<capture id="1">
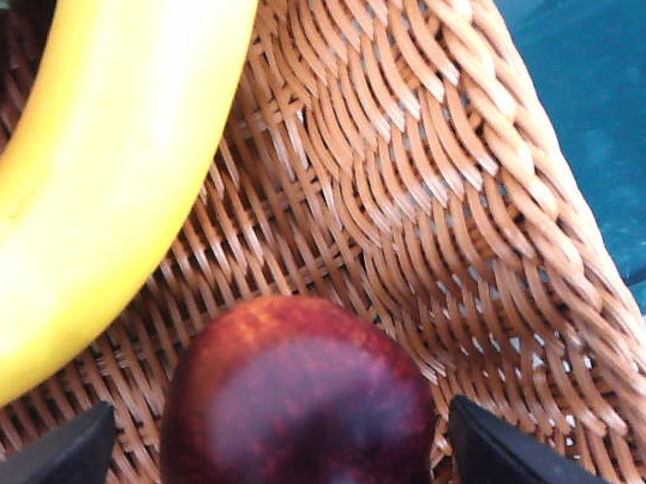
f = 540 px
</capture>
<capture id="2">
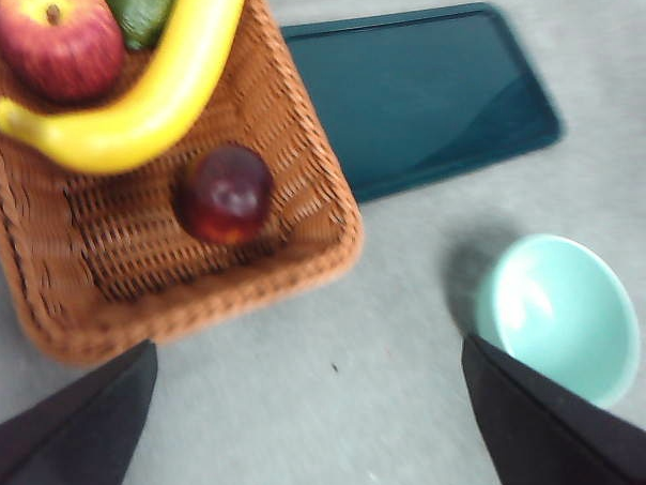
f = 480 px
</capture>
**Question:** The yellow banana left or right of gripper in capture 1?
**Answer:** Left

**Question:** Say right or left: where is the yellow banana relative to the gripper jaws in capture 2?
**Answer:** Left

